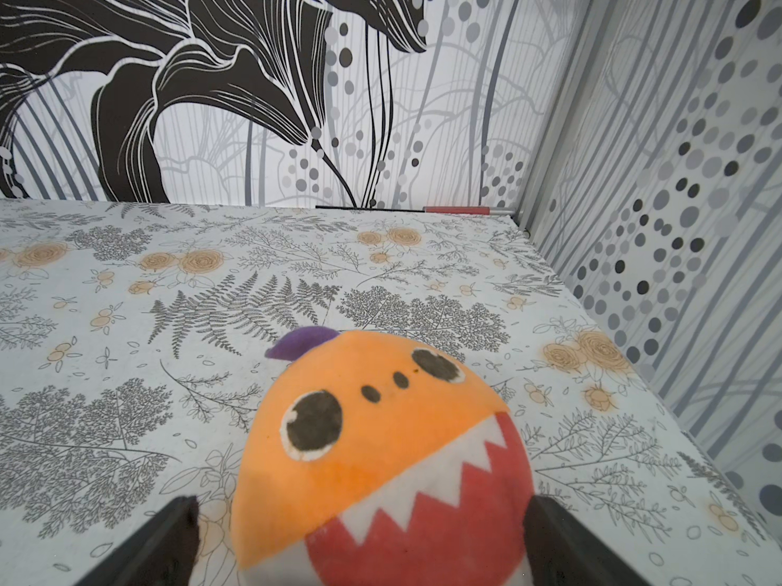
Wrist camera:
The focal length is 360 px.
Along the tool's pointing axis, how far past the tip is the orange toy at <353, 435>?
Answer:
That'd be 2.2 cm.
